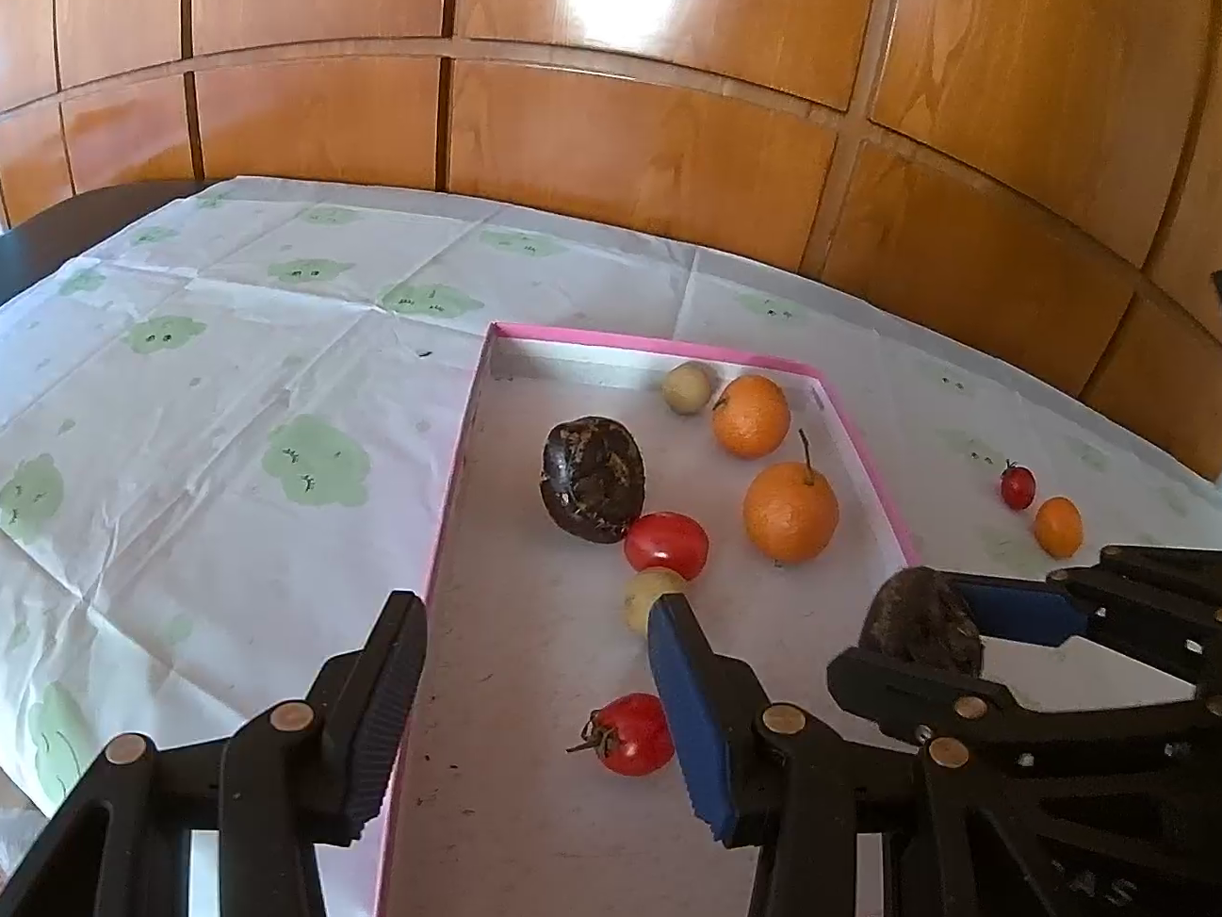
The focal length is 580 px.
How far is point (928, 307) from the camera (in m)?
0.462
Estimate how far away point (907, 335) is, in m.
0.425
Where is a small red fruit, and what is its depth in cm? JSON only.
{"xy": [625, 733], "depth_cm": 14.7}
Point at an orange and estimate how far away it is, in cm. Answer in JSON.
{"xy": [751, 414], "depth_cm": 25.2}
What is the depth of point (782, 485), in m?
0.215
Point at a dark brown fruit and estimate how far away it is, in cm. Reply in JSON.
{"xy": [594, 465], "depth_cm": 21.2}
